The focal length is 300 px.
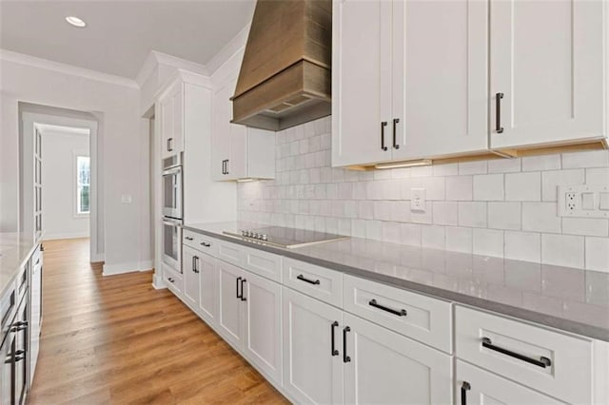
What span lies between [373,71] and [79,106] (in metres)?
4.60

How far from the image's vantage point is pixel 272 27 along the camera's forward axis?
78.6 inches

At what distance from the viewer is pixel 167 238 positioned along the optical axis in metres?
3.47

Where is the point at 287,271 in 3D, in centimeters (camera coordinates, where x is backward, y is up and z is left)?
(-160, -37, 9)

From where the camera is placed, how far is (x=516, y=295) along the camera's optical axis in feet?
2.79

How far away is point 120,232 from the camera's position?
15.0 ft

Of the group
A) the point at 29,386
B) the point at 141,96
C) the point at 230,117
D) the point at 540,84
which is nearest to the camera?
the point at 540,84

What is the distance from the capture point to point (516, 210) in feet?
4.16

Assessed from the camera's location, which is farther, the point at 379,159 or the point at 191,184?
the point at 191,184

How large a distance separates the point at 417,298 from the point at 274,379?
1129 millimetres

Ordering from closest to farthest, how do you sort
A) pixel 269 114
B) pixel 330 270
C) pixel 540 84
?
1. pixel 540 84
2. pixel 330 270
3. pixel 269 114

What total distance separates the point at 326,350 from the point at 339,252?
0.46 m

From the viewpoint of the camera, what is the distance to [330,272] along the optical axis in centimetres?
135

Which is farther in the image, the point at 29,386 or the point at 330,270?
the point at 29,386

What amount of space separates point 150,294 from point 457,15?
3.87 m

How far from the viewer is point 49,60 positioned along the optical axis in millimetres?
3955

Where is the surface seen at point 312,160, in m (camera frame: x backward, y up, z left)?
(-2.33, 0.33, -0.06)

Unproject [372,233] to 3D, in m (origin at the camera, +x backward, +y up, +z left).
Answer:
(-1.88, -0.20, -0.43)

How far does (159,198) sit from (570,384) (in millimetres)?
3977

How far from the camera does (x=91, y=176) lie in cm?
536

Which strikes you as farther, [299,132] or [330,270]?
[299,132]

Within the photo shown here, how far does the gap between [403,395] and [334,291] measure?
1.48 ft

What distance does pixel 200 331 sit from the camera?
257 centimetres
